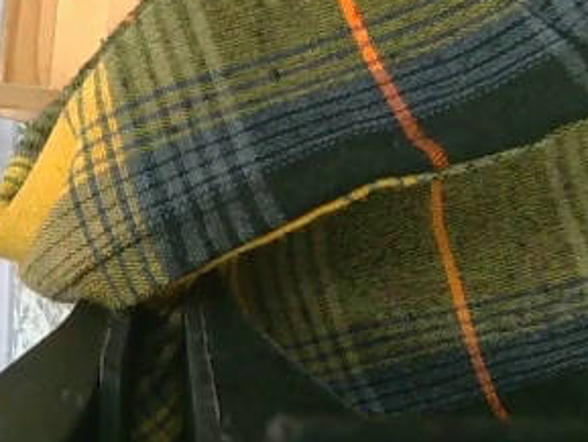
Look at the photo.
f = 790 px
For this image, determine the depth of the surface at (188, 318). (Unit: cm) 10.5
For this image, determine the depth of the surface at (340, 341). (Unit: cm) 14.0
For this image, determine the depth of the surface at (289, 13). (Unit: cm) 10.7
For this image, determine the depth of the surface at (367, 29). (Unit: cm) 10.5
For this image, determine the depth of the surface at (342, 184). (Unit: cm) 10.2
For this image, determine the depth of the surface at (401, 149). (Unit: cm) 10.2
